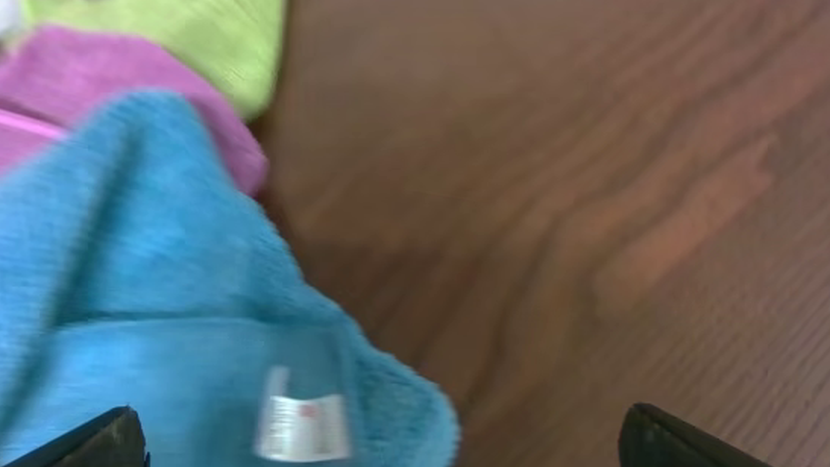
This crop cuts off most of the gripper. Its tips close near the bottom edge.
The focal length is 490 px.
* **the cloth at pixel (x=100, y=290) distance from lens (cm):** 15.7
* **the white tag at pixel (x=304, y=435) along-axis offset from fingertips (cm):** 3.7
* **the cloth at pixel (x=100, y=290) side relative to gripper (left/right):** left
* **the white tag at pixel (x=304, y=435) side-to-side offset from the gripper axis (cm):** left: 2.0
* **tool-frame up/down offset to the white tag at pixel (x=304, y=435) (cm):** down: 3.2
